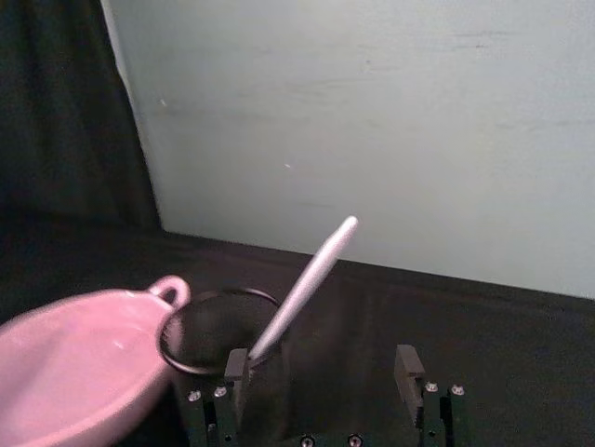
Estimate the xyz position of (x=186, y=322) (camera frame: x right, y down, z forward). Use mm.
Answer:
(-84, 75, 278)

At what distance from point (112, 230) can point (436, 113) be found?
2.036 feet

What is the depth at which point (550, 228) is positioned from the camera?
26.51 inches

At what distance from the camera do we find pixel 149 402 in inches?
10.73

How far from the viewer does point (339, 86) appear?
0.71m

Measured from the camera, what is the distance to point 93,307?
0.36 m

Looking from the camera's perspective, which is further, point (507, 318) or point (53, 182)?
point (53, 182)

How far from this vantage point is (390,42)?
64.9 centimetres

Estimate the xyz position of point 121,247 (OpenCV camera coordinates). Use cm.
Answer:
(-28.2, 3.7, 58.6)

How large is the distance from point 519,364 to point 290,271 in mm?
273

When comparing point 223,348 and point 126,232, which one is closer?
point 223,348

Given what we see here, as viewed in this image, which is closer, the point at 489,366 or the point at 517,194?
the point at 489,366

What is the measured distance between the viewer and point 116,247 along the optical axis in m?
0.59

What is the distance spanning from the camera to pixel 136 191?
96.1 cm

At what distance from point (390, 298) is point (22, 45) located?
2.895 feet

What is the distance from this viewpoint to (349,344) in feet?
1.23

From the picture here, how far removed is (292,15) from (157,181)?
1.824 ft

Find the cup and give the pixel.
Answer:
(186, 358)
